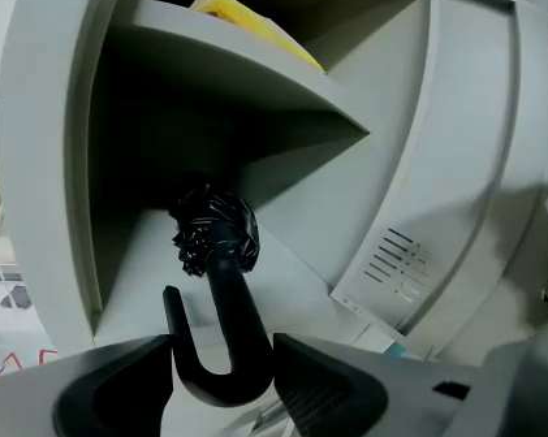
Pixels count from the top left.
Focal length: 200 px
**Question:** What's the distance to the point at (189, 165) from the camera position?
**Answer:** 0.381 m

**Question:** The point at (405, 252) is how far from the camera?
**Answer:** 0.199 m

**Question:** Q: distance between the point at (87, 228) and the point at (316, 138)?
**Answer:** 0.292 m

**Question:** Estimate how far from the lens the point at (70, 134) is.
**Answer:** 0.055 m

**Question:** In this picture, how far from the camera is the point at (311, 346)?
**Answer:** 0.072 m

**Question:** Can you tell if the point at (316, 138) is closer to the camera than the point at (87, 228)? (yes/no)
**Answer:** no

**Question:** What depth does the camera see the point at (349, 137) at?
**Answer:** 0.250 m

